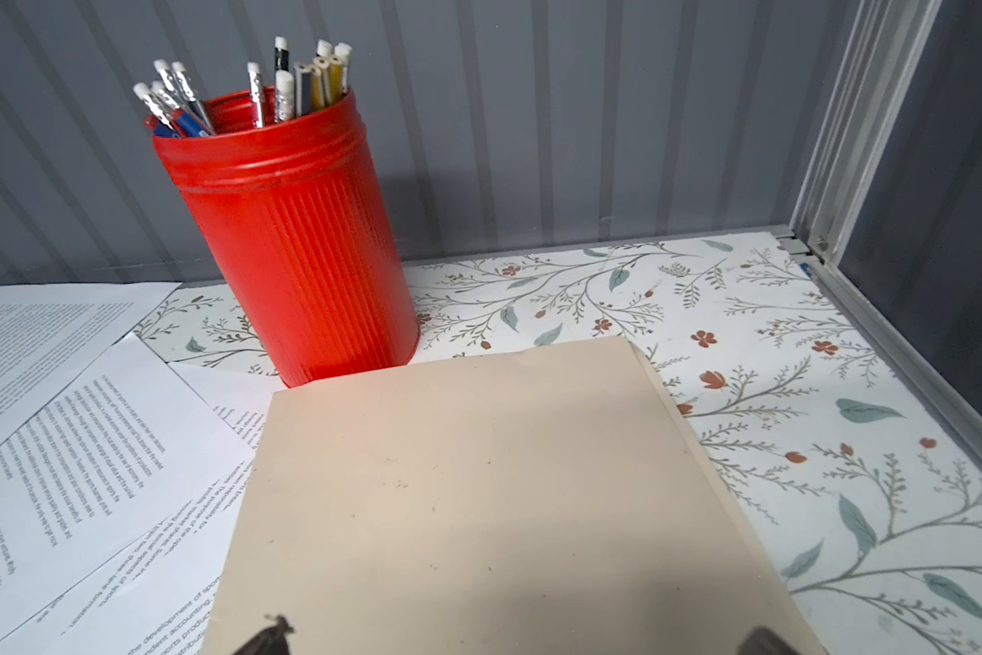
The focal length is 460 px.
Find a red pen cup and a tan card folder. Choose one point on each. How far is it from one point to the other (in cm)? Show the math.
Red pen cup: at (280, 190), depth ≈ 22.9 cm
Tan card folder: at (497, 544), depth ≈ 22.2 cm
Offset across the image ≈ 19.7 cm
Depth offset = 22.9 - 22.2 = 0.7 cm
Straight-line distance = sqrt(offset across the image^2 + depth offset^2) = sqrt(19.7^2 + 0.7^2) = 19.7 cm
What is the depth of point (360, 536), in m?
0.23
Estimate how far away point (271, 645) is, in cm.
8.8
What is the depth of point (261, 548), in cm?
23.2
